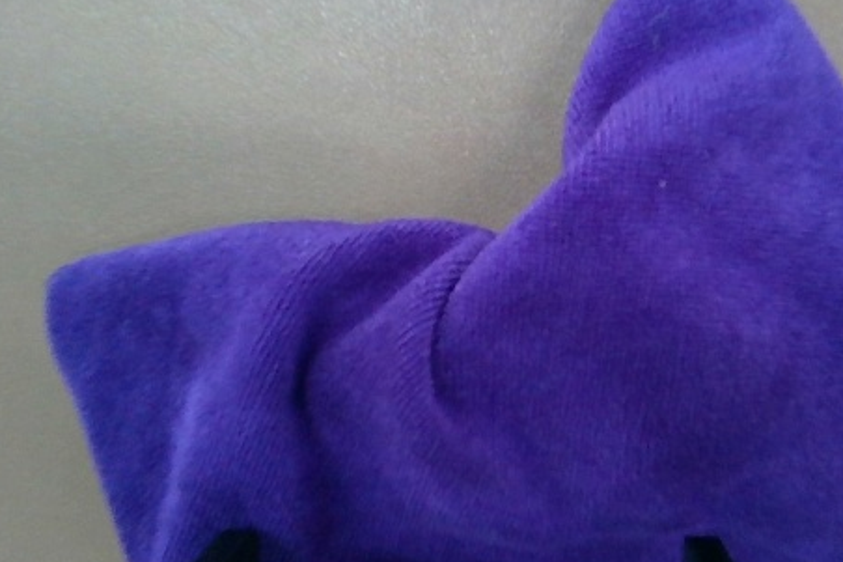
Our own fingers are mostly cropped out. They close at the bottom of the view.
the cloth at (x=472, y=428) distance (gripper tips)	0.044 metres.
